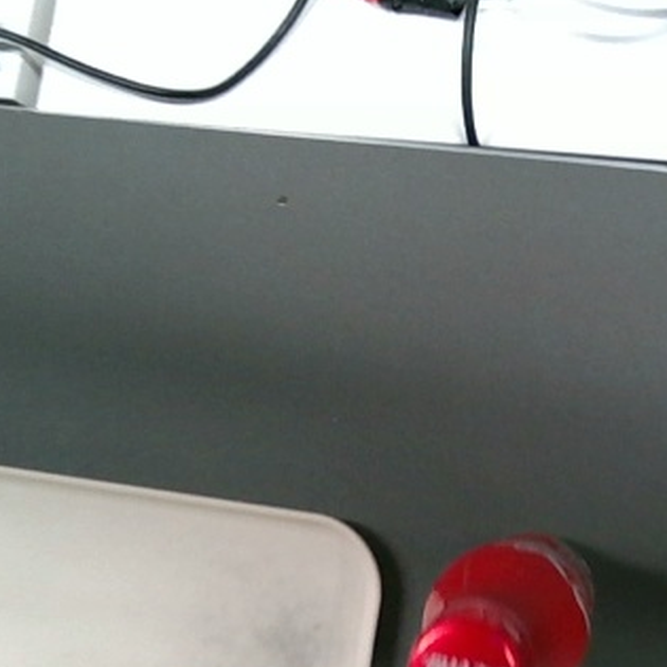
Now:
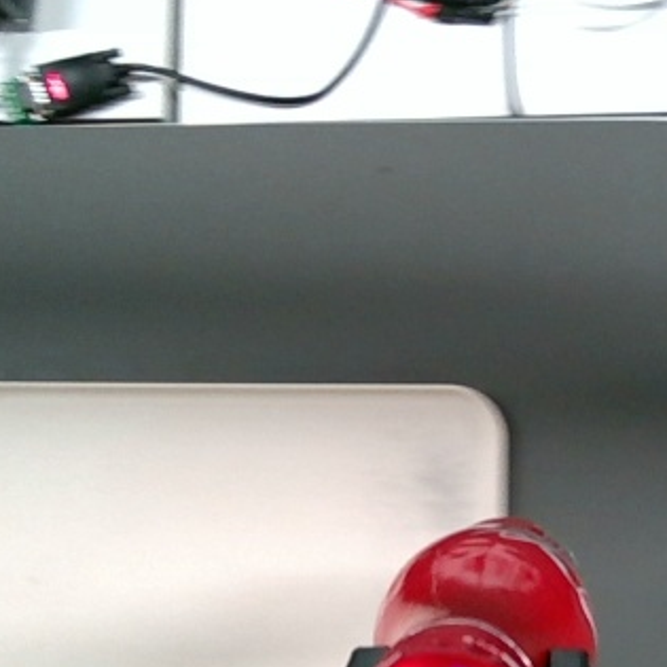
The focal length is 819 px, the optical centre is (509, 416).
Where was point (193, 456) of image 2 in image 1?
out of view
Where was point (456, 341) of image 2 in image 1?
[342, 450]
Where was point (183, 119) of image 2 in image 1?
[38, 105]
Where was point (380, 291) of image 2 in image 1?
[250, 365]
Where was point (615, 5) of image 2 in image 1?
[630, 8]
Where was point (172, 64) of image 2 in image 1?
[39, 32]
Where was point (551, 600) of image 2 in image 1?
moved
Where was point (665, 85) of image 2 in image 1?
out of view
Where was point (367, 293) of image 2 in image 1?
[233, 366]
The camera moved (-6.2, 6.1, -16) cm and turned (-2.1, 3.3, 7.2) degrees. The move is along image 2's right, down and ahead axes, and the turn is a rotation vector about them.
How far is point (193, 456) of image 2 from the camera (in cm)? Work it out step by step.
In image 1: out of view, so can't triangulate
Depth by eye: about 53.2 cm
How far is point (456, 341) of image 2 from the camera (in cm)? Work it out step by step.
In image 1: (342, 450)
Lens distortion: small
With the camera's turn undone = (342, 450) rotated by (2.1, -3.3, -7.2) degrees = (296, 444)
Parallax in x = 296 - 456 = -160 px
Pixels from centre = 296 - 509 = -213 px
Depth = (focal length * move right - pixels from centre * move ahead) / parallax = (819 * (-6.2) - (-213) * (-16)) / (-160) = (-5077.8 - 3408) / (-160) = -8485.8 / (-160) = 53.0 cm
